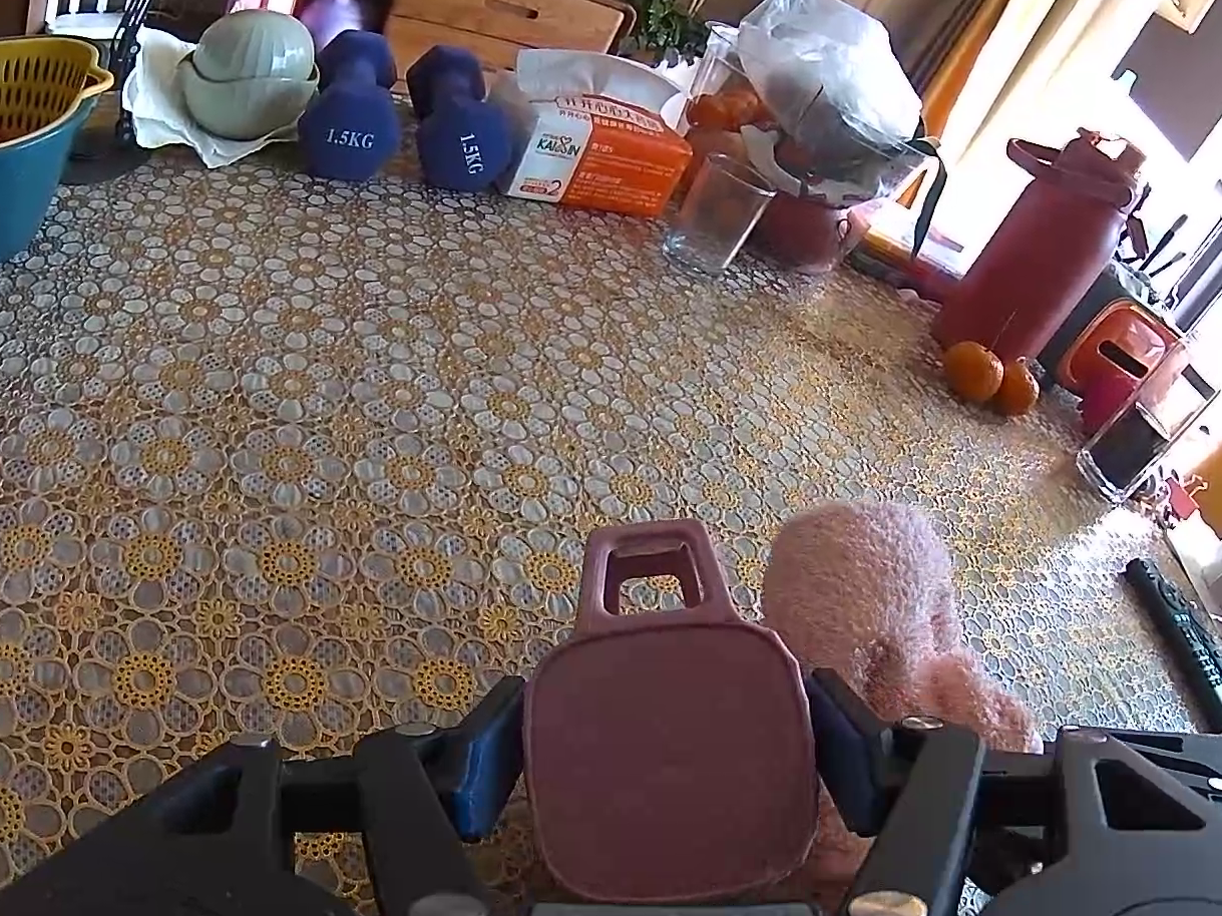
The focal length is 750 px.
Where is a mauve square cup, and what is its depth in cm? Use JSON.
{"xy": [671, 782], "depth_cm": 11.6}
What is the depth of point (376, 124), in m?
0.384
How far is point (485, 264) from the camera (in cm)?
40.8
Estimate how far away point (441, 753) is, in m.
0.098
